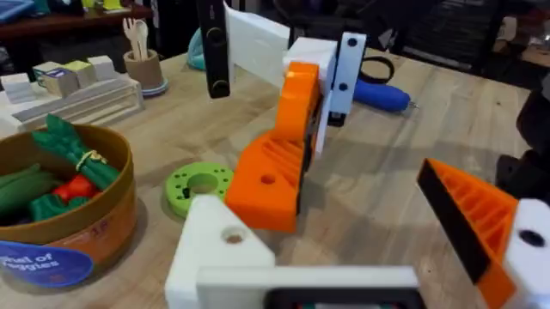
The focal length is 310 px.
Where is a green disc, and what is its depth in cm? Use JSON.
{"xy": [199, 184], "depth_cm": 39.9}
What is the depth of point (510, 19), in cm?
139.5
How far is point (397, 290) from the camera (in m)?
0.08
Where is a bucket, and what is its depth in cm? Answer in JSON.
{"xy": [60, 202], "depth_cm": 28.1}
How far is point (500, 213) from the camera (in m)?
0.12
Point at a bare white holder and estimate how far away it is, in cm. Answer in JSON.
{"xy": [216, 250], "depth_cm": 10.3}
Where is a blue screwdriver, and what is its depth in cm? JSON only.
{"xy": [382, 95], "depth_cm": 59.8}
